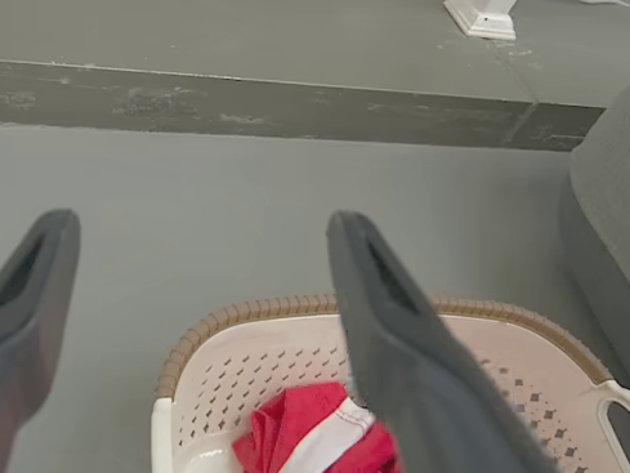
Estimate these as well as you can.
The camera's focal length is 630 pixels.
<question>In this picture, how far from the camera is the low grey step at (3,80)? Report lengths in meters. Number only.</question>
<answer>0.513</answer>
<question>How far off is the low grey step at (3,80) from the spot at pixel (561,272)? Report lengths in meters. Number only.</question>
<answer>0.565</answer>
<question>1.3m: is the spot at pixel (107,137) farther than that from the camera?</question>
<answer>No.</answer>
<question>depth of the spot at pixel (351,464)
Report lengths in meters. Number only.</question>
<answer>0.404</answer>
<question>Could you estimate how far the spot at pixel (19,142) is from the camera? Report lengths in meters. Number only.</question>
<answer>0.545</answer>
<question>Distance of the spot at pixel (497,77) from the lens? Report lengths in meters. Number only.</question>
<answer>0.753</answer>
